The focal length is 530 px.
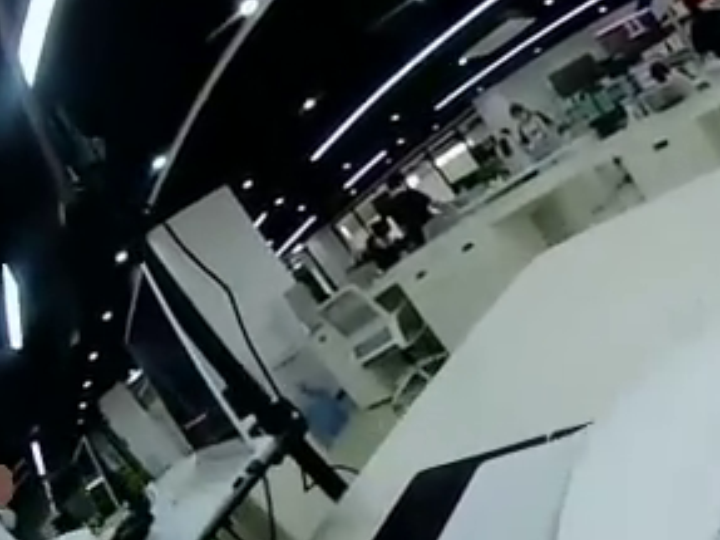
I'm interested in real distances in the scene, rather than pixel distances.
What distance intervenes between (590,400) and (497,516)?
0.141 metres

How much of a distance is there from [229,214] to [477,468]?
15.812ft

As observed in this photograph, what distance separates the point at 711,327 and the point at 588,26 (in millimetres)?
6473

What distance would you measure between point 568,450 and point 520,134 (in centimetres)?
585.4

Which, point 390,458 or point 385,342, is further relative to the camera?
point 385,342

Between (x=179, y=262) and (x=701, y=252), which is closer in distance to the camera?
(x=701, y=252)

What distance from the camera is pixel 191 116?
3.728 meters

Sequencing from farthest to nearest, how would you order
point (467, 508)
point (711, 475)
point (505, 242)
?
point (505, 242)
point (467, 508)
point (711, 475)

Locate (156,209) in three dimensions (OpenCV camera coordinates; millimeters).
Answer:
(-1941, -639, 4760)

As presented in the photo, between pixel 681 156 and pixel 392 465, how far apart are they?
6.606 feet

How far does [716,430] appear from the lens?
0.840 ft

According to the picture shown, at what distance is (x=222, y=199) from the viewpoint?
16.710 feet

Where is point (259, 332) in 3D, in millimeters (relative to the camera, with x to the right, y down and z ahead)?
(-861, 491, 4452)

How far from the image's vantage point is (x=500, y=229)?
2716 mm

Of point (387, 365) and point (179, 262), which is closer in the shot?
point (387, 365)

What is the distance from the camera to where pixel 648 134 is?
216.8 centimetres

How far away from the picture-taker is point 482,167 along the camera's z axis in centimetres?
580.4

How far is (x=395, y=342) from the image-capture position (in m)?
3.231

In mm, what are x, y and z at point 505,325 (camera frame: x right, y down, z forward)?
(235, 88, 834)

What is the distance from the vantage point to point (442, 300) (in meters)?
2.878

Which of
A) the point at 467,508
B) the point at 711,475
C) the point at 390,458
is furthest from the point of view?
the point at 390,458

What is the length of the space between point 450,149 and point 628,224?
17.407 feet

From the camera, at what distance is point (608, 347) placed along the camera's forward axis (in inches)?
19.62
